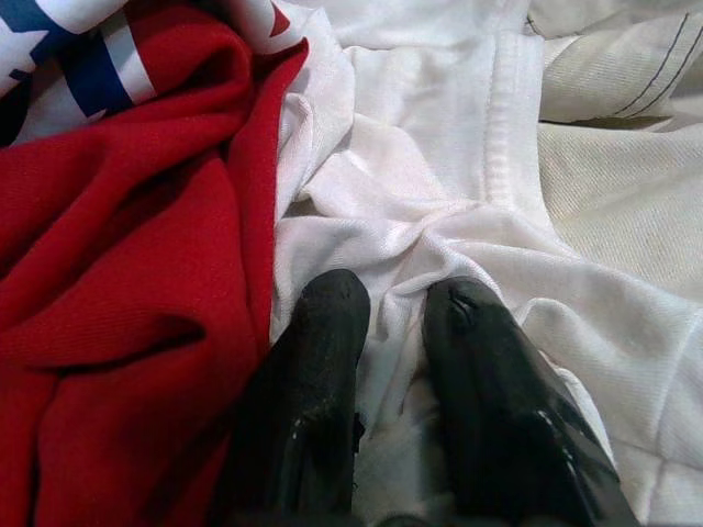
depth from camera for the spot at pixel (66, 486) 6.8 cm
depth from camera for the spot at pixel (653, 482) 7.5 cm
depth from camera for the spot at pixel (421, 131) 13.3 cm
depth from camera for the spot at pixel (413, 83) 14.1 cm
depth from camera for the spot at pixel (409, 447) 8.3 cm
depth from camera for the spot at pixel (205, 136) 9.2 cm
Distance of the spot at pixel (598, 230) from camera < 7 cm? no
